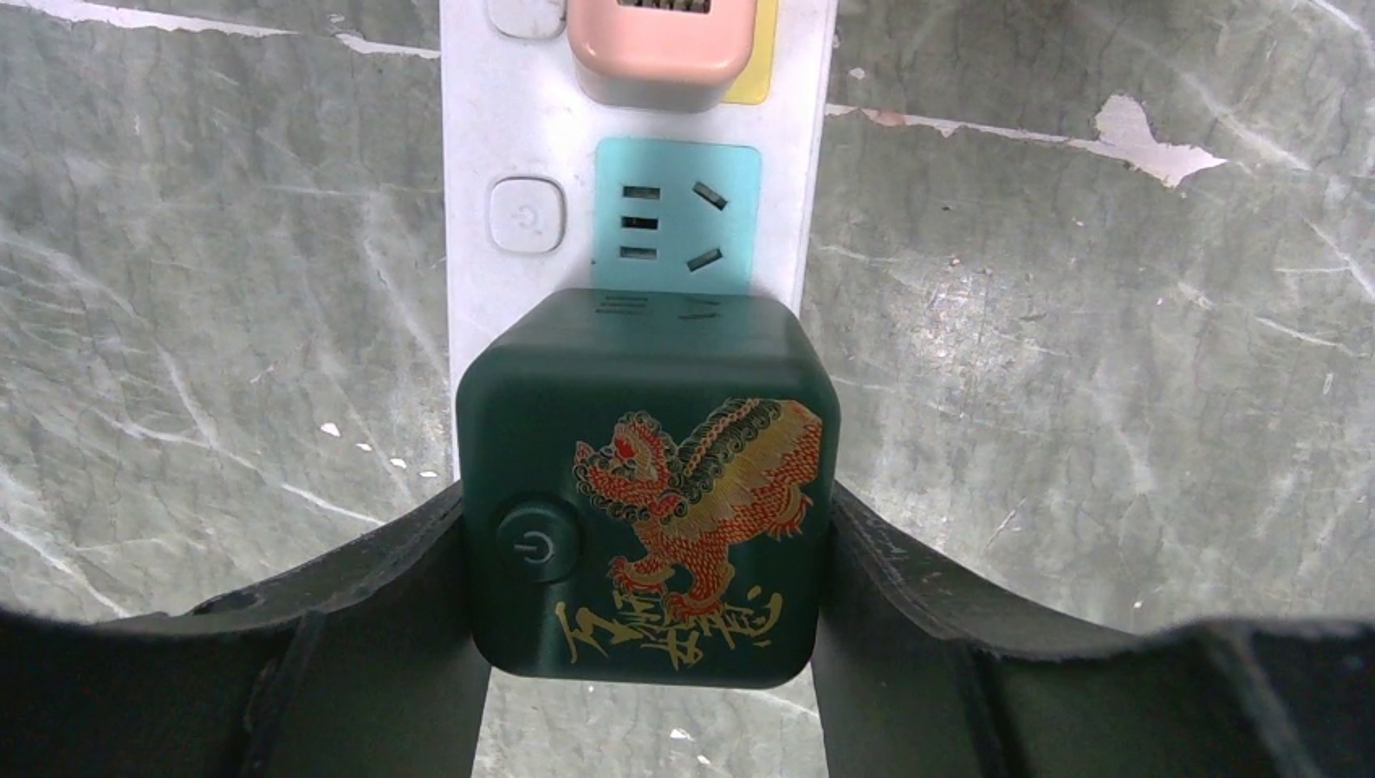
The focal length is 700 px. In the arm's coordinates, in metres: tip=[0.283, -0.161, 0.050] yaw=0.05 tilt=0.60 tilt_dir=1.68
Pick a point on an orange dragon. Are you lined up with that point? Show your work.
Orange dragon: at (704, 490)
Going straight down, the gripper lands at: (657, 475)
Offset right in the picture ≈ 0.011 m
Offset up in the picture ≈ 0.017 m (as if seen from straight overhead; perspective puts the point's pixel below the landing spot)
Picture right, in the arm's axes = (cos(yaw), sin(yaw)) = (cos(0.05), sin(0.05)) = (0.999, 0.050)
Picture up, in the arm's axes = (-sin(yaw), cos(yaw)) = (-0.050, 0.999)
Move = offset right × picture right + offset up × picture up = 0.011 × (0.999, 0.050) + 0.017 × (-0.050, 0.999) = (0.010, 0.018) m
New position = tip + move = (0.283, -0.161) + (0.010, 0.018) = (0.293, -0.143) m
Length of the move = √(0.010² + 0.018²) = 0.021 m
Lined up (within 0.02 m)? 0.021 ≥ 0.02, so no
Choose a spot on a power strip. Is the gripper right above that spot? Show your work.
Power strip: at (527, 128)
Going straight down, the gripper lands at: (657, 475)
Offset right in the picture ≈ -0.027 m
Offset up in the picture ≈ 0.069 m
Picture right, in the arm's axes = (cos(yaw), sin(yaw)) = (cos(0.05), sin(0.05)) = (0.999, 0.050)
Picture up, in the arm's axes = (-sin(yaw), cos(yaw)) = (-0.050, 0.999)
Move = offset right × picture right + offset up × picture up = -0.027 × (0.999, 0.050) + 0.069 × (-0.050, 0.999) = (-0.030, 0.068) m
New position = tip + move = (0.283, -0.161) + (-0.030, 0.068) = (0.253, -0.093) m
Length of the move = √((-0.030)² + 0.068²) = 0.074 m
Lined up (within 0.02 m)? 0.074 ≥ 0.02, so no
